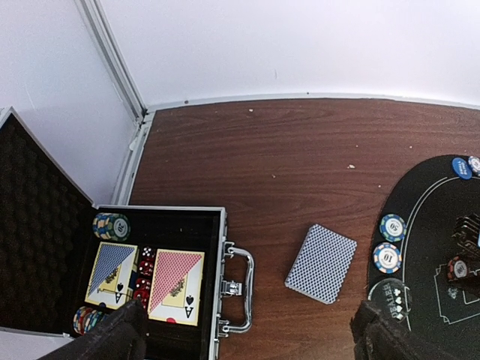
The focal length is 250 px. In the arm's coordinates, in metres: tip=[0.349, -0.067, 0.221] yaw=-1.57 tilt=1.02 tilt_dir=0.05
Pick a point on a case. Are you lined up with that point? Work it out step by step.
Case: at (223, 247)
Going straight down, the gripper lands at: (262, 331)
Gap right in the image ≈ -0.045 m
Gap up in the image ≈ 0.097 m
Image right, in the arm's axes = (cos(yaw), sin(yaw)) = (cos(-1.57), sin(-1.57)) = (0.001, -1.000)
Image up, in the arm's axes = (-sin(yaw), cos(yaw)) = (1.000, 0.001)
Move = gap right * image right + gap up * image up = -0.045 * (0.001, -1.000) + 0.097 * (1.000, 0.001) = (0.097, 0.045) m
Goal = tip + move = (0.349, -0.067) + (0.097, 0.045) = (0.446, -0.022) m
Distance to move = sqrt(0.097^2 + 0.045^2) = 0.107 m
Lined up (within 0.02 m)? 0.107 >= 0.02, so no
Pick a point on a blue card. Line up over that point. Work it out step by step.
Blue card: at (111, 274)
Going straight down, the gripper lands at: (262, 331)
Gap right in the image ≈ -0.197 m
Gap up in the image ≈ 0.056 m
Image right, in the arm's axes = (cos(yaw), sin(yaw)) = (cos(-1.57), sin(-1.57)) = (0.001, -1.000)
Image up, in the arm's axes = (-sin(yaw), cos(yaw)) = (1.000, 0.001)
Move = gap right * image right + gap up * image up = -0.197 * (0.001, -1.000) + 0.056 * (1.000, 0.001) = (0.056, 0.197) m
Goal = tip + move = (0.349, -0.067) + (0.056, 0.197) = (0.405, 0.130) m
Distance to move = sqrt(0.056^2 + 0.197^2) = 0.205 m
Already lined up (within 0.02 m)? 0.205 >= 0.02, so no
